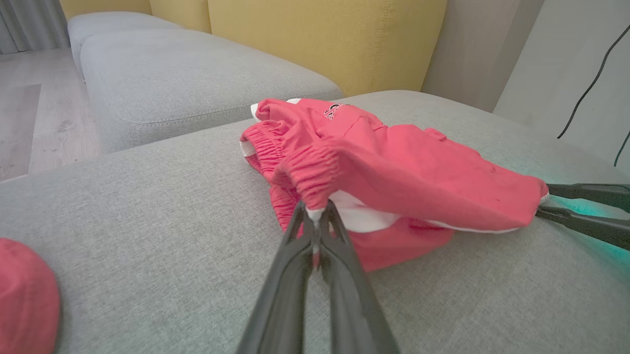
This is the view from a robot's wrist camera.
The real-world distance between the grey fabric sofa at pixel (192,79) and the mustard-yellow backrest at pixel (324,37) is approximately 42.4 centimeters.
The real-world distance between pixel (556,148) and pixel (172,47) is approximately 98.7 centimeters.
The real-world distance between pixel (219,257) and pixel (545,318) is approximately 22.0 centimeters.
